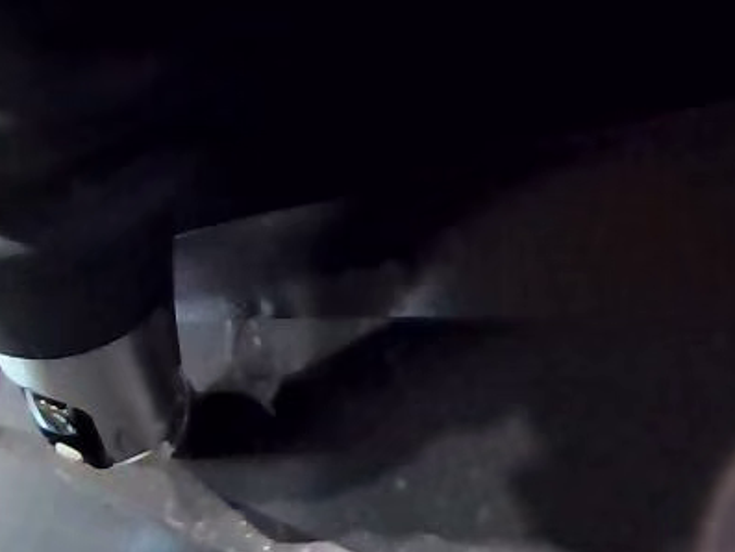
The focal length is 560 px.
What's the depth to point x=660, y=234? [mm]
69 millimetres

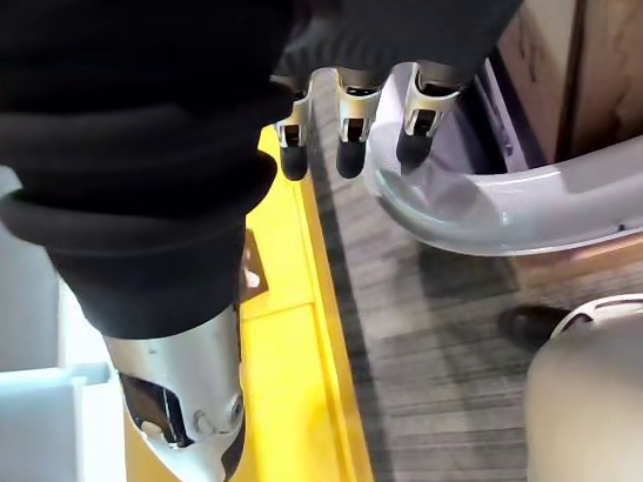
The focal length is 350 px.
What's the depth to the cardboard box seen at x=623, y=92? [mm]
146 millimetres

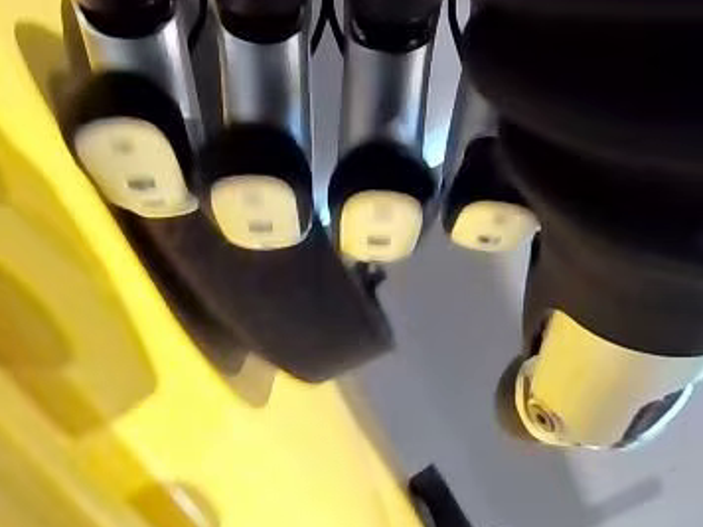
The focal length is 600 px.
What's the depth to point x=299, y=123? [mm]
122 millimetres

